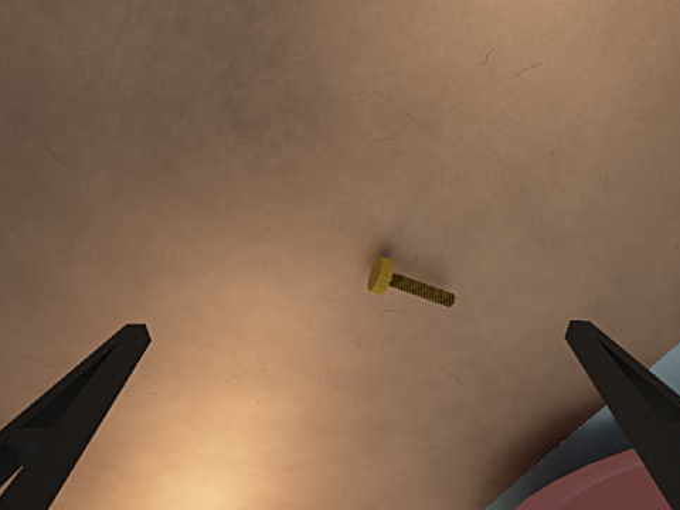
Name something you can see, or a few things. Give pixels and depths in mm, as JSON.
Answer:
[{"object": "bolt", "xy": [386, 278], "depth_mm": 122}]

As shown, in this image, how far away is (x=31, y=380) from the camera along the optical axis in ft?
0.542

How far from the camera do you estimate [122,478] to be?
19.9cm

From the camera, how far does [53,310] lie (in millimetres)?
147

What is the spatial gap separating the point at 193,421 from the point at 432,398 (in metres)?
0.104

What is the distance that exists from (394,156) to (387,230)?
0.024 meters

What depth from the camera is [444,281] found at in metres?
0.135

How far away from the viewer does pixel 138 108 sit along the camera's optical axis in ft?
0.360

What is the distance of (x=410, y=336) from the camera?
0.485 ft

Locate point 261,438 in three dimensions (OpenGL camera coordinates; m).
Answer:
(-0.035, -0.083, -0.181)

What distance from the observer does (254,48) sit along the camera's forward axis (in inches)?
3.98

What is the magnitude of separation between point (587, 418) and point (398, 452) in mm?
86

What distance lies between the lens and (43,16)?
10.0cm

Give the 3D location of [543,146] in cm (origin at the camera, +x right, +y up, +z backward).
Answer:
(5.9, 3.1, -11.0)

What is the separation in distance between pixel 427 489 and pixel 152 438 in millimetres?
135
